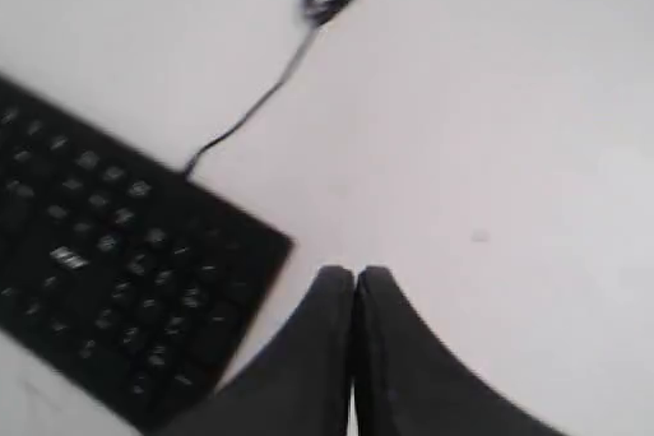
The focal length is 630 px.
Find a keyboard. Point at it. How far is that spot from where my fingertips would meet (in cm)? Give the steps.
Where the fingertips would meet: pixel (355, 345), depth ~ 12.0 cm
Keyboard: pixel (123, 272), depth ~ 36.5 cm
Forward = object depth - fingertip depth = 36.5 - 12.0 = 24.5 cm
Right of the fingertips ~ -13.1 cm
Down from the fingertips ~ 2.6 cm
Distance = sqrt(forward**2 + right**2 + down**2) = sqrt(24.5**2 + (-13.1)**2 + 2.6**2) = 27.9 cm
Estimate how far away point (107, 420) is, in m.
0.359
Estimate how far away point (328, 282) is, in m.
0.107
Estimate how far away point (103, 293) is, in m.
0.363
